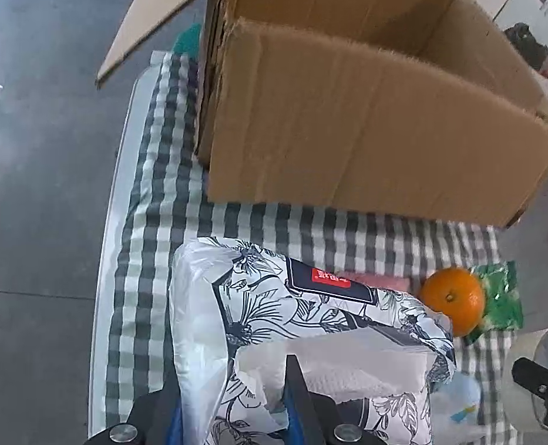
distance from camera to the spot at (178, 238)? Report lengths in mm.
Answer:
approx. 242 mm
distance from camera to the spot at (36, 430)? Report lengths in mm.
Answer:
approx. 517 mm
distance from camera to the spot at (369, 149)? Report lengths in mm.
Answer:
approx. 204 mm
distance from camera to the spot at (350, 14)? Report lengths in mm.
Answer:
approx. 368 mm
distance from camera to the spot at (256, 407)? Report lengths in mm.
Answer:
approx. 89 mm
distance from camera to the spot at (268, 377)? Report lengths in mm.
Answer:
approx. 96 mm
